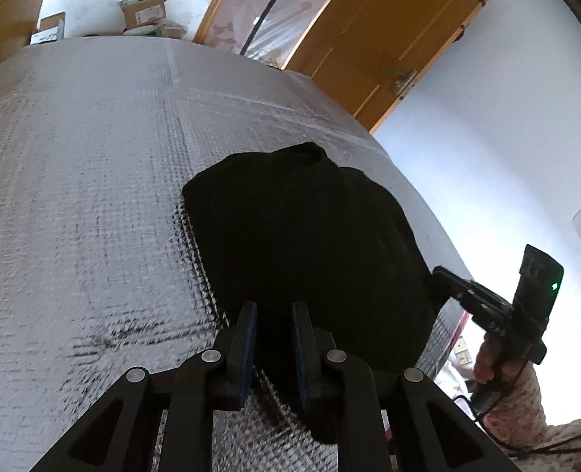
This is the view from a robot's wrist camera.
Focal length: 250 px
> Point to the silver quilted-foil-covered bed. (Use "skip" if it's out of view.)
(76, 208)
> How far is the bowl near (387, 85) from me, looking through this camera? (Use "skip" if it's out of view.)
skip
